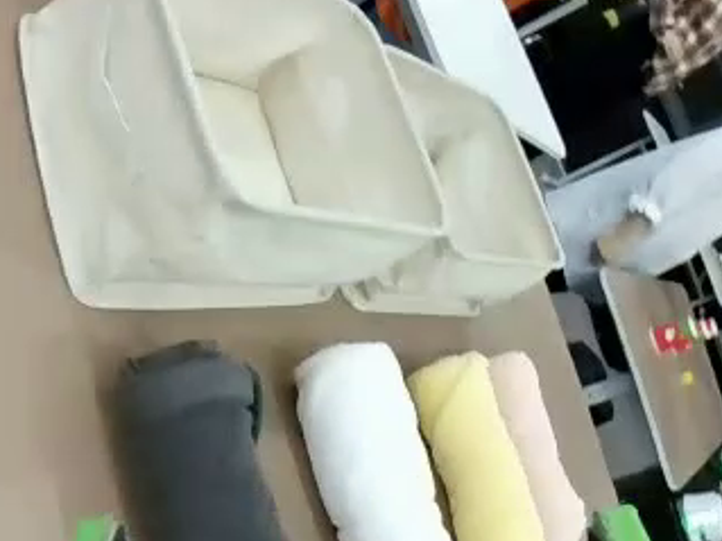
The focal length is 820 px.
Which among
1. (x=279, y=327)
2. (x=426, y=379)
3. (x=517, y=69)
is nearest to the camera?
(x=279, y=327)

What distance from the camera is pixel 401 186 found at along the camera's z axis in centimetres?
67.1

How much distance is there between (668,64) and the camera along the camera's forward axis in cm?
321.0

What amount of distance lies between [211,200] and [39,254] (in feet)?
0.406

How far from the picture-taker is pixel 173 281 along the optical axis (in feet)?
1.656

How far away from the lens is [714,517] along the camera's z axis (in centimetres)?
193.4

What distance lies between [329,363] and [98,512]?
0.212 m

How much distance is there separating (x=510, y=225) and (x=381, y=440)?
0.428 m

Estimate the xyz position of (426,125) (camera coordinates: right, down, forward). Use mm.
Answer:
(74, -164, 914)

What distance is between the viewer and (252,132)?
2.331ft

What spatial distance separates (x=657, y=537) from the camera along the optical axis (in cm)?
193.8

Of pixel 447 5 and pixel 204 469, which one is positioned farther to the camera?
pixel 447 5

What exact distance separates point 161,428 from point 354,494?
180 mm

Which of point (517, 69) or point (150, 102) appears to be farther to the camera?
point (517, 69)

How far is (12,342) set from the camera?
0.429 meters

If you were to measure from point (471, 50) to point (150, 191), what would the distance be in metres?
1.089

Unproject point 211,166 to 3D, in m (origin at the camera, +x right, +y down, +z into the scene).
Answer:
(-0.078, -0.055, 0.423)

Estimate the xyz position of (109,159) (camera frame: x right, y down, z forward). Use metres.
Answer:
(-0.148, -0.066, 0.466)

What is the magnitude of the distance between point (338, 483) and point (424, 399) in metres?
0.191

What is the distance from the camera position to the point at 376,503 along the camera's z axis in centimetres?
56.2

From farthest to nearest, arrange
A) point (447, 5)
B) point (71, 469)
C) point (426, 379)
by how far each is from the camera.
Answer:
point (447, 5)
point (426, 379)
point (71, 469)

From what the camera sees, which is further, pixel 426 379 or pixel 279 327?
pixel 426 379

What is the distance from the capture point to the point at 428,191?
66.1 centimetres
